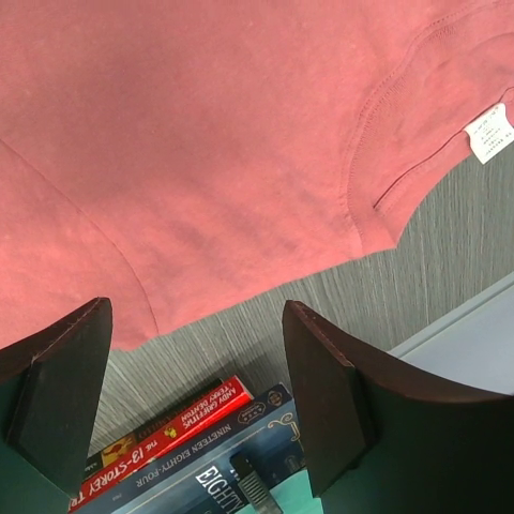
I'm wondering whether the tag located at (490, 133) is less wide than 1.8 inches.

Yes

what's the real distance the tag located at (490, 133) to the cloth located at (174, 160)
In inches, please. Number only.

7.8

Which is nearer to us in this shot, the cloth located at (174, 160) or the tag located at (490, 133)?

cloth

